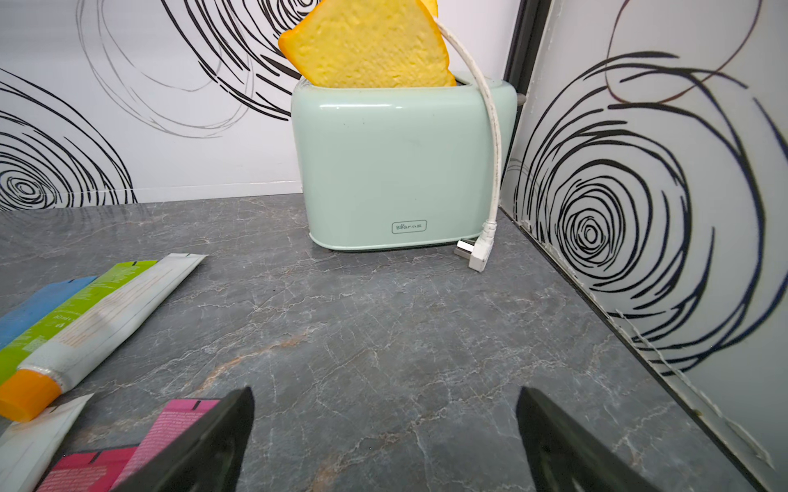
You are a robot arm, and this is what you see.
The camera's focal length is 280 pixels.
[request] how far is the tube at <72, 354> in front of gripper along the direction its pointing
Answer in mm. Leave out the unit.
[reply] 82
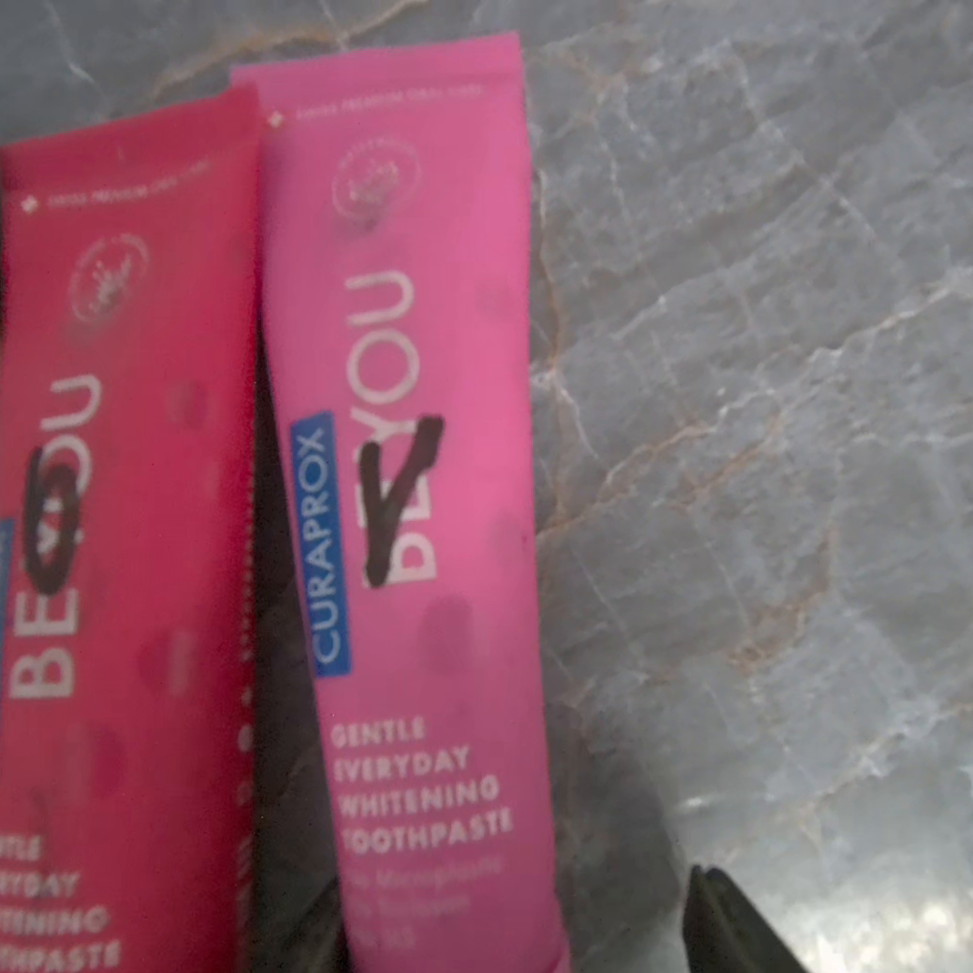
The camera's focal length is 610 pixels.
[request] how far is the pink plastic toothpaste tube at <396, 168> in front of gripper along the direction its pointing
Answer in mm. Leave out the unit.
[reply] 40
